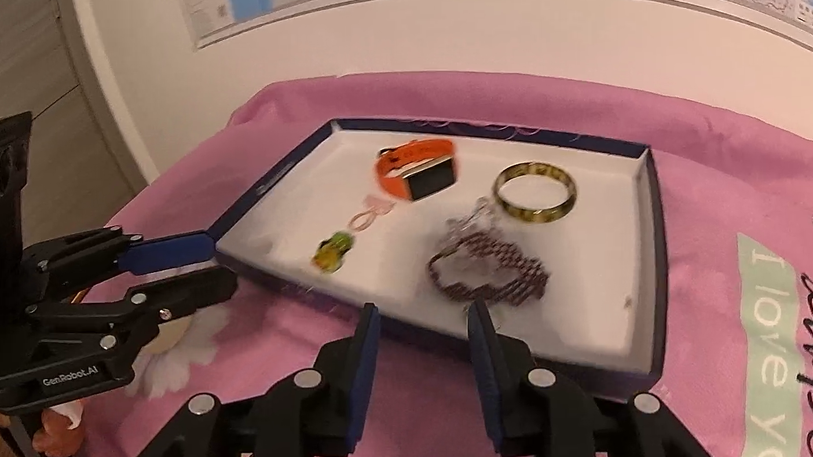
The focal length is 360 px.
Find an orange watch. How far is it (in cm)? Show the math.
Position in the image: (434, 173)
Opposite edges: (378, 181), (455, 159)
Size in pixels = √((455 - 378)² + (181 - 159)²) = 80 px
Actual size ≈ 6.0 cm
Depth = focal length · actual size / size in pixels = 360 · 6.0 / 80 = 27.0 cm
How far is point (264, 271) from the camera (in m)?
0.198
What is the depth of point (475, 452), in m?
0.133
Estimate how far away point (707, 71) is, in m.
0.228
